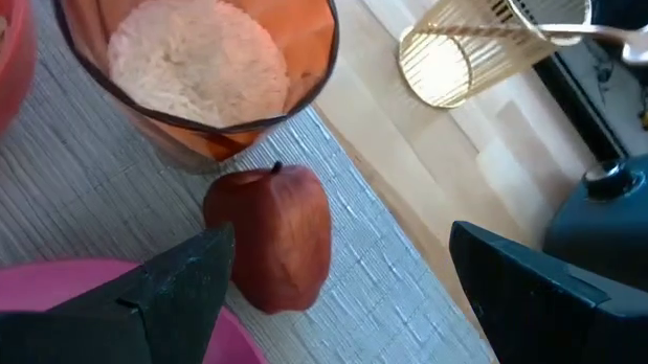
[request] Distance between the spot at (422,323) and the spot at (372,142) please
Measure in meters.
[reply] 0.134 m
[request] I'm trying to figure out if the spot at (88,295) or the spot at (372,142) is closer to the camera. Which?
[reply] The spot at (88,295)
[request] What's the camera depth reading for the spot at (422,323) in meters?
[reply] 0.239 m
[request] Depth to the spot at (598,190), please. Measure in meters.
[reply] 0.265 m
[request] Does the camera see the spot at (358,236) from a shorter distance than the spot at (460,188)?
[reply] Yes
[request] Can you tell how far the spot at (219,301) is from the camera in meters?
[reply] 0.093 m
